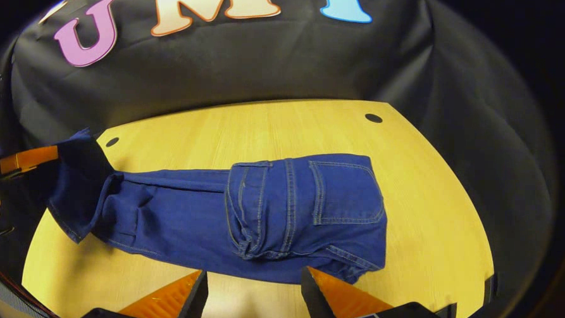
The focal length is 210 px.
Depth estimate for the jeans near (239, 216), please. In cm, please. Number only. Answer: 25.1
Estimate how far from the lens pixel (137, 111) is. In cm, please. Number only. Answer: 60.7
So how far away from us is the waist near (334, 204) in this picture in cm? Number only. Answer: 26.1
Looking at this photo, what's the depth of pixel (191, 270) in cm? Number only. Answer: 23.2
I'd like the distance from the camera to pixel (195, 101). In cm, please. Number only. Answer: 63.8
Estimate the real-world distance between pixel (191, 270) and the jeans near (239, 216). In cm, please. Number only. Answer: 12.4
